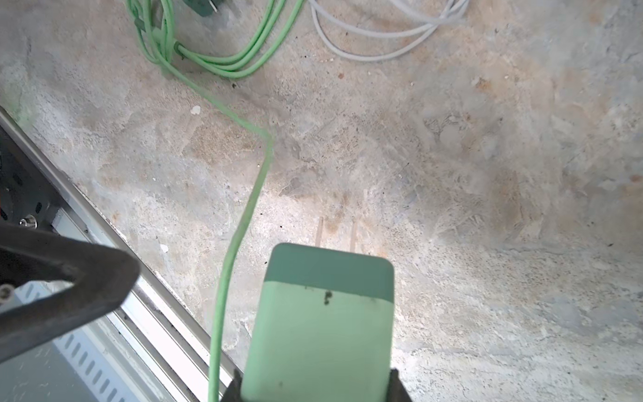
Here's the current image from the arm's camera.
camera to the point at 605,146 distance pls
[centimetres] 17.6
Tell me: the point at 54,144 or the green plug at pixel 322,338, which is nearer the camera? green plug at pixel 322,338
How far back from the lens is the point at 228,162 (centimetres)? 24.4
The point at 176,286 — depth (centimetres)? 26.4
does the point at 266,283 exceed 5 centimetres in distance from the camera yes
